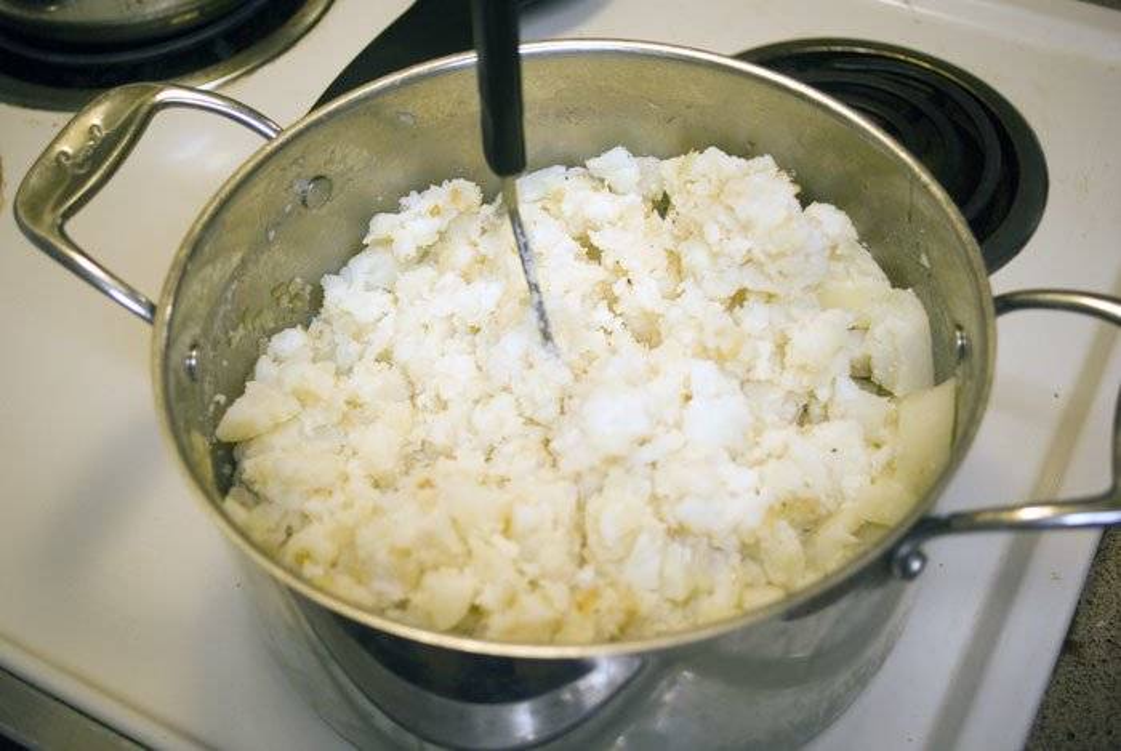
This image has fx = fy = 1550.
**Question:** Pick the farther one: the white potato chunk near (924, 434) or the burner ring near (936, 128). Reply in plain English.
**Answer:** The burner ring is further away.

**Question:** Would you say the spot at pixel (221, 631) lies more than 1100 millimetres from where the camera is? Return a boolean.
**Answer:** false

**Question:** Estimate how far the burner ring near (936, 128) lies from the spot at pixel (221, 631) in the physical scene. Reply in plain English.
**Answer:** roughly 329 millimetres

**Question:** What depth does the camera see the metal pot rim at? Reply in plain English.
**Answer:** Approximately 395 millimetres.

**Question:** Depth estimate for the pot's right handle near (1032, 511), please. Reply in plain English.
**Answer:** Depth: 417 millimetres.

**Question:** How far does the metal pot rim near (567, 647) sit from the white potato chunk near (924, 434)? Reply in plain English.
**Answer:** Roughly 159 millimetres in a straight line.

